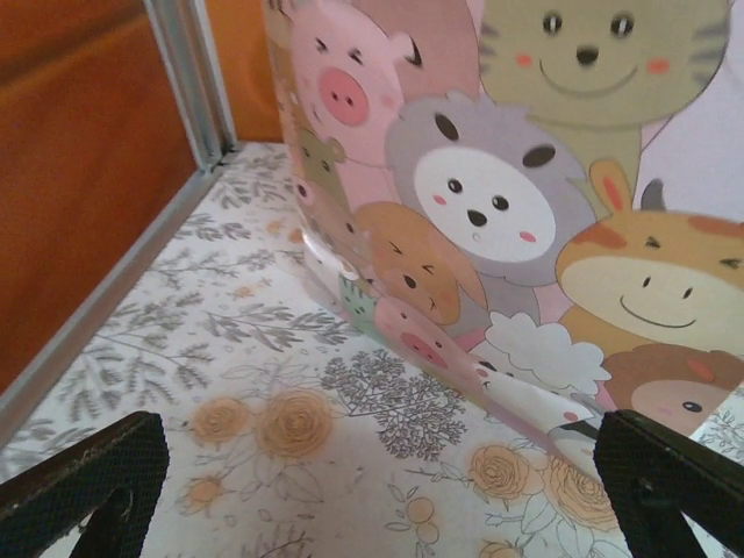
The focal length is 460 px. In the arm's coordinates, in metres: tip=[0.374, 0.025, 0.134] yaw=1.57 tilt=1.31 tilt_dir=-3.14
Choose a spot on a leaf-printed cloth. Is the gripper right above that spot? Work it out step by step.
Leaf-printed cloth: pixel (316, 446)
Going straight down, the gripper lands: below the image
Gap right in the image ≈ -0.034 m
Gap up in the image ≈ 0.066 m
Image right, in the arm's axes = (cos(yaw), sin(yaw)) = (cos(1.57), sin(1.57)) = (0.001, 1.000)
Image up, in the arm's axes = (-sin(yaw), cos(yaw)) = (-1.000, 0.001)
Move = gap right × image right + gap up × image up = -0.034 × (0.001, 1.000) + 0.066 × (-1.000, 0.001) = (-0.066, -0.034) m
Goal = tip + move = (0.374, 0.025) + (-0.066, -0.034) = (0.308, -0.009) m
Length of the move = √((-0.066)² + (-0.034)²) = 0.074 m
Lined up (within 0.02 m)? 0.074 ≥ 0.02, so no
